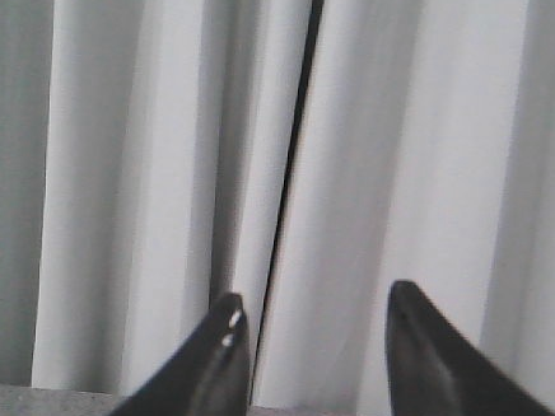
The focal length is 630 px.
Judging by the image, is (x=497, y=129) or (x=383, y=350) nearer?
(x=497, y=129)

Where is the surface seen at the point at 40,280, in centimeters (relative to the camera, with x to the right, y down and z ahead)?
(-25.3, 7.6, 69.7)

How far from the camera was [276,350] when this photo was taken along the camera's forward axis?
2.266 feet

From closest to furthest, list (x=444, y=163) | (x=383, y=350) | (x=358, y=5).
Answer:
1. (x=358, y=5)
2. (x=444, y=163)
3. (x=383, y=350)

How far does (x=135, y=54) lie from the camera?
2.224 ft

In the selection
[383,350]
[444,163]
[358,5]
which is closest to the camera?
[358,5]

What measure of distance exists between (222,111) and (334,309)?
0.251 metres

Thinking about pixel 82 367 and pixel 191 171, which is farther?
pixel 82 367

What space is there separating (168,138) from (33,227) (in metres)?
0.204

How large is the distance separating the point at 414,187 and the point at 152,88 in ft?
0.987

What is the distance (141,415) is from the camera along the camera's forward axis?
3.02 inches

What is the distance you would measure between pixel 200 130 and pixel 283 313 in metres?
0.214

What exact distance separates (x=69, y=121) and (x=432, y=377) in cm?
63.3

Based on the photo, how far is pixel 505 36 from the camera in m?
0.603

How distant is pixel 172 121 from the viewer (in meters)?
0.651

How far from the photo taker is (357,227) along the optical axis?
2.252 ft

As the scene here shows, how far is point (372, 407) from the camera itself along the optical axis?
2.425 feet

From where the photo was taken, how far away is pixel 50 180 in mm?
666

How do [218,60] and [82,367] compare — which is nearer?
[218,60]

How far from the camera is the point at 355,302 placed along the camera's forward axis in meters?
0.712

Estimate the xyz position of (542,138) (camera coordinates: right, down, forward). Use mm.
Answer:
(285, -75, 657)

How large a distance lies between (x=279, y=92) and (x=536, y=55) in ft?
0.863

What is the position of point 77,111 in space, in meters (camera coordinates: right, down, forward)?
(-0.208, -0.101, 0.660)
